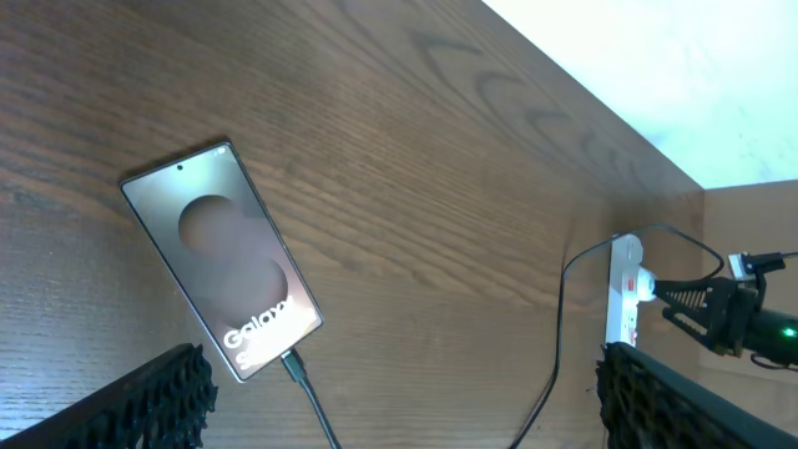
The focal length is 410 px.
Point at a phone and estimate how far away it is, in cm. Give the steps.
Pixel: (223, 271)
Endpoints: (172, 161), (286, 353)
Size in pixels = sqrt((286 - 172)^2 + (353 - 161)^2) = 223 px
True size: about 16.3 cm
Depth = focal length * true size / size in pixels = 410 * 16.3 / 223 = 30.0 cm
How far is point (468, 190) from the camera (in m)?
0.464
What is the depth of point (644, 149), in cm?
76.7
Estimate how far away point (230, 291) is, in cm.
29.4
